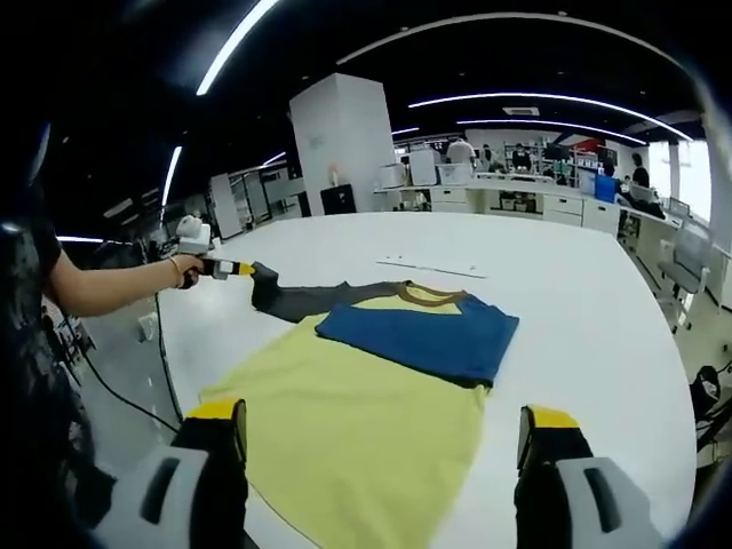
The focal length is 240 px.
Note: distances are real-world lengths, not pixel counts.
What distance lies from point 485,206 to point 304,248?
2582 millimetres

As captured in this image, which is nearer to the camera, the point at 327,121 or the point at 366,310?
the point at 366,310

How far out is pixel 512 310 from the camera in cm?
36.1

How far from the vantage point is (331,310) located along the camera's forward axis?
446mm

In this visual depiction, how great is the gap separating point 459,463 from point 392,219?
3.336 ft

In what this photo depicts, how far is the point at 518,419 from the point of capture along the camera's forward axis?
199mm

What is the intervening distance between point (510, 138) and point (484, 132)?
73.8 cm

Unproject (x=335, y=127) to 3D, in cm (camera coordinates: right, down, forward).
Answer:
(-56.4, -213.6, 252.3)

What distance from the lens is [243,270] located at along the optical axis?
440 millimetres

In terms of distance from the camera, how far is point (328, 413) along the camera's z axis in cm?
25.4

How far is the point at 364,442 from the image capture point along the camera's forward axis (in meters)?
0.216

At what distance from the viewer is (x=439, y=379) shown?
0.275 m

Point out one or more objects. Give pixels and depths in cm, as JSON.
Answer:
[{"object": "shirt", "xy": [366, 423], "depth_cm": 23.6}]

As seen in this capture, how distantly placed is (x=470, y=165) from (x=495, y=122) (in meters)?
4.272

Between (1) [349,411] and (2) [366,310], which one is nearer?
(1) [349,411]

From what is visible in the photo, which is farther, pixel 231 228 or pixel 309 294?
pixel 231 228

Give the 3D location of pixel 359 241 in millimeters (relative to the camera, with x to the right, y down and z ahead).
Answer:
(-70, -182, 828)

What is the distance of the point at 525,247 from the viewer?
57.0cm
